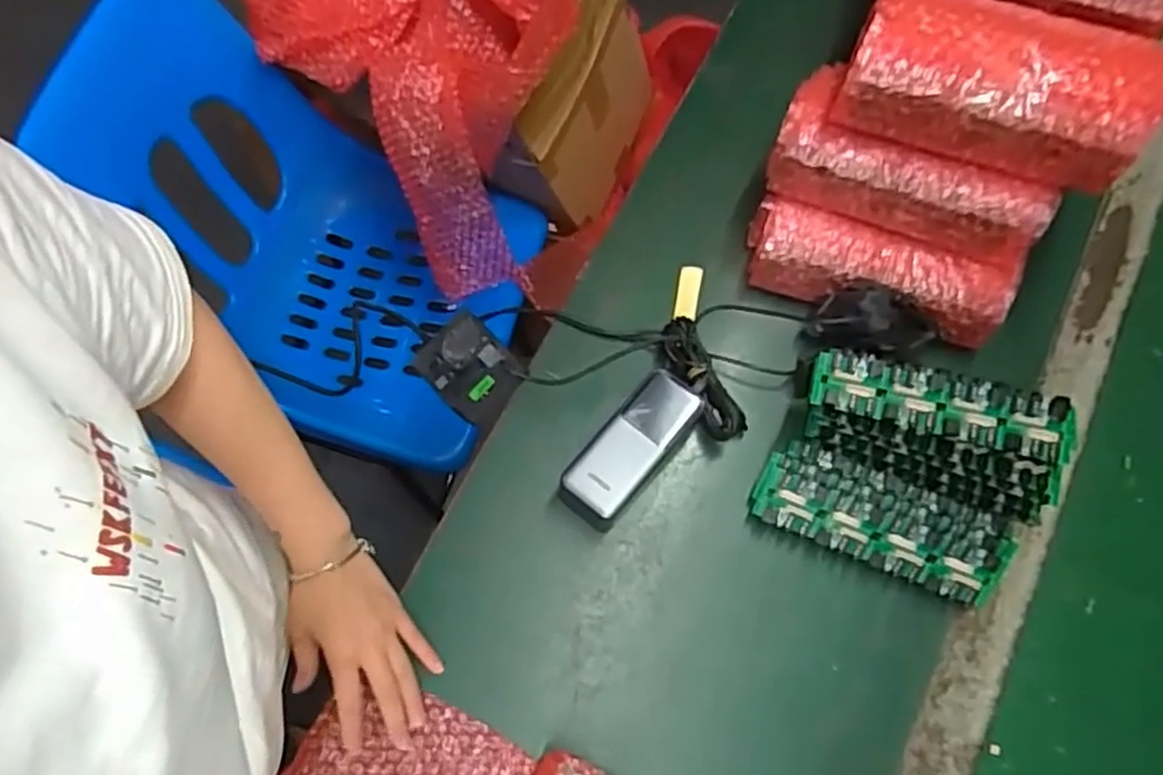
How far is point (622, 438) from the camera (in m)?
0.58
